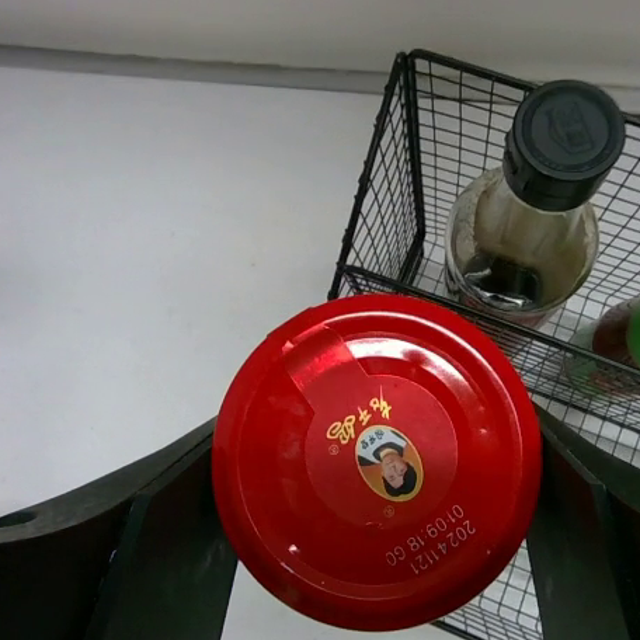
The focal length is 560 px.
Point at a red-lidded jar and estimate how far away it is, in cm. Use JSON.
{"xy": [376, 445], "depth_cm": 10.4}
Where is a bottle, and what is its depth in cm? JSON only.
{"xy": [522, 235], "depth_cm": 20.4}
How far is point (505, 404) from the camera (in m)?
0.106
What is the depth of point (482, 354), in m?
0.109
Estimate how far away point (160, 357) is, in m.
0.444
